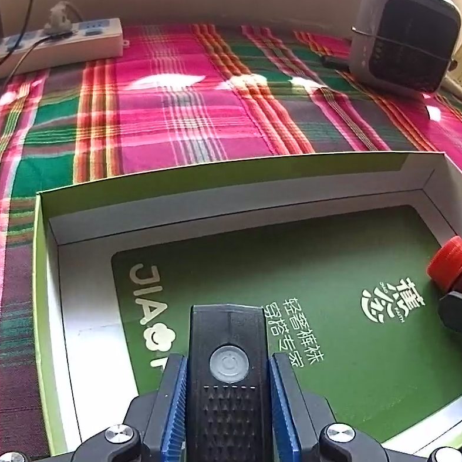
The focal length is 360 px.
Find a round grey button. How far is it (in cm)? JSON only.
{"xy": [229, 363], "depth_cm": 11.4}
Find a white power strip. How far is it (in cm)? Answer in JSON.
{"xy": [14, 60], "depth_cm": 26.9}
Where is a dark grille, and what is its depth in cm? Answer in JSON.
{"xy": [404, 34], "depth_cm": 27.8}
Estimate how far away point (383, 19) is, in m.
0.270
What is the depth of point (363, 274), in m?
0.177
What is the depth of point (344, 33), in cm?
46.0
